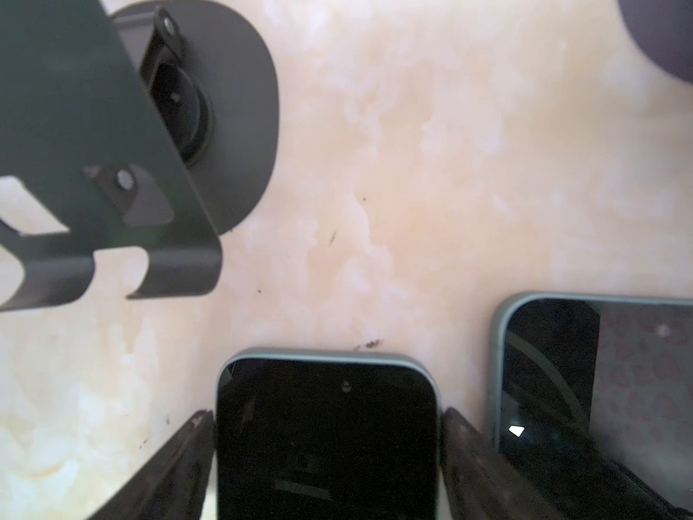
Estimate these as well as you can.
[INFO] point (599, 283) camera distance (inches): 4
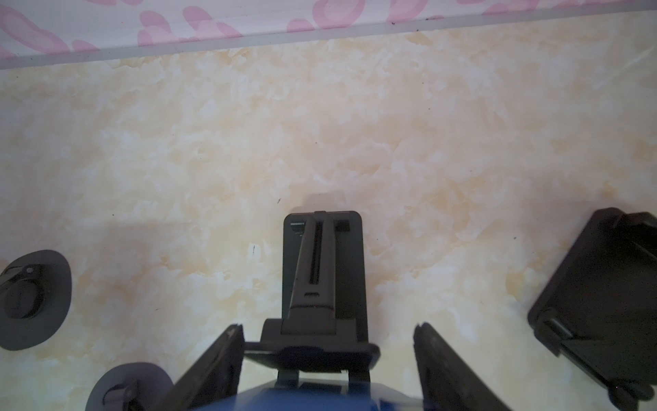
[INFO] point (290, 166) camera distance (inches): 9
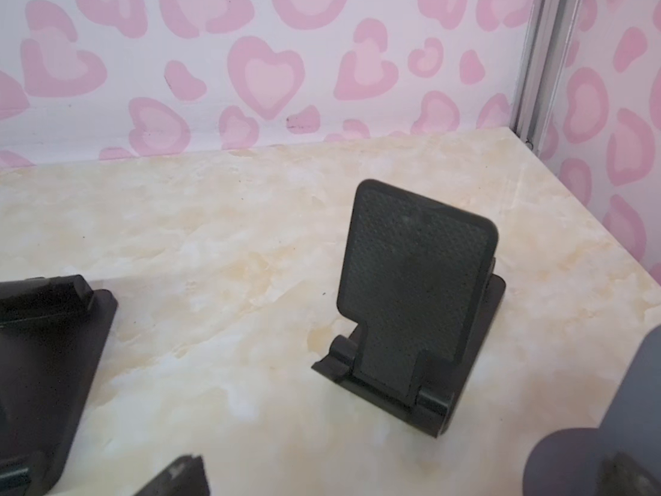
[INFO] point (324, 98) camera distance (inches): 17
